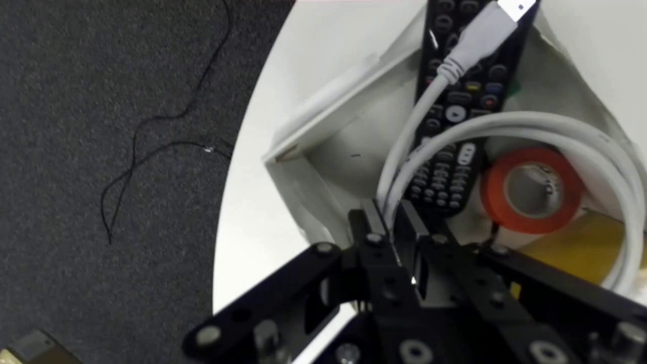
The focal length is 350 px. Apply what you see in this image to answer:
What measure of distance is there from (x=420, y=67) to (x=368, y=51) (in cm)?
11.4

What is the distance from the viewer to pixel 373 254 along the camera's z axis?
118mm

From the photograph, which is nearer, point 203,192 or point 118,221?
point 203,192

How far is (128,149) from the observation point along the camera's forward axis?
4.221ft

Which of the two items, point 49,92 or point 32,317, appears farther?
point 32,317

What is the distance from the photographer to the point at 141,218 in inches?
51.93

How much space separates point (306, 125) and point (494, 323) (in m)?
0.176

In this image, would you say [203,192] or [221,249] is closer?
[221,249]

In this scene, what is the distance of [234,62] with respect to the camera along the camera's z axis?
3.698ft

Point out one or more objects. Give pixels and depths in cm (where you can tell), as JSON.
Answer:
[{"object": "red tape roll", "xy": [494, 192], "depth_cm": 26.6}, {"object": "black remote", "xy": [498, 73], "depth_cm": 18.6}, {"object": "coiled white USB cable", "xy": [536, 120]}]

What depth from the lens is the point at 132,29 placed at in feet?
3.957

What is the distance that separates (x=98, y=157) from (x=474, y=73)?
1.470 meters

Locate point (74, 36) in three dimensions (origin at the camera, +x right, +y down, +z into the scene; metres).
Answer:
(-0.897, -0.534, 1.274)

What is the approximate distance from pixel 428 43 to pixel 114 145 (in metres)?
1.384

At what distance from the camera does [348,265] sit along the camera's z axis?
0.398 feet

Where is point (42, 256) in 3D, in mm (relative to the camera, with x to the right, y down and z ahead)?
(-1185, 322, 1486)

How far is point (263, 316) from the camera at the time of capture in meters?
0.088

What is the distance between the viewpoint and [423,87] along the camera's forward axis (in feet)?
0.674
